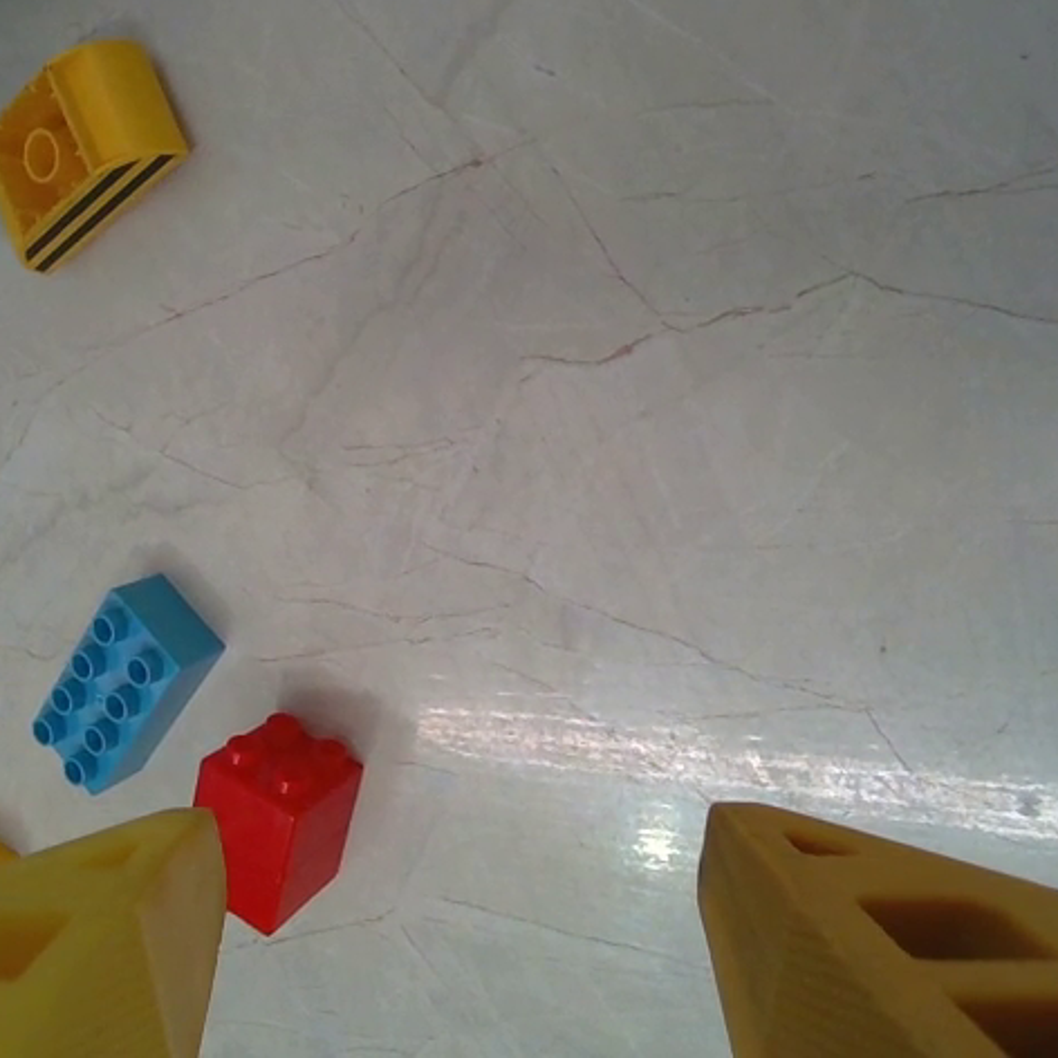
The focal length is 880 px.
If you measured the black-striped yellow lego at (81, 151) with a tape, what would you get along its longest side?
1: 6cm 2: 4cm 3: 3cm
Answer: 1: 6cm
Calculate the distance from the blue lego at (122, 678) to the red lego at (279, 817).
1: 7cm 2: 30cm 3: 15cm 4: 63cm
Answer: 1: 7cm
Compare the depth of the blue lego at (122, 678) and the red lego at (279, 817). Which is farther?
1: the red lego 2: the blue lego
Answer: 2: the blue lego
